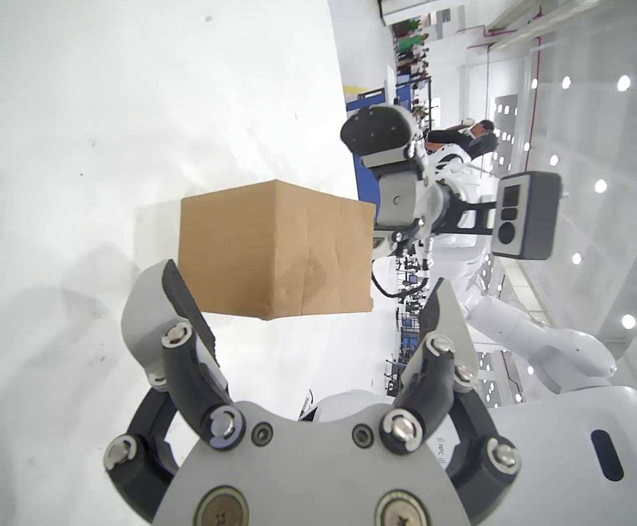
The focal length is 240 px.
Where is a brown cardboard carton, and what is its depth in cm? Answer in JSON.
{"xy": [272, 249], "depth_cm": 13.7}
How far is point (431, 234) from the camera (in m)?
0.296
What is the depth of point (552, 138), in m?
4.971
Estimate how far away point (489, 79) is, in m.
5.535
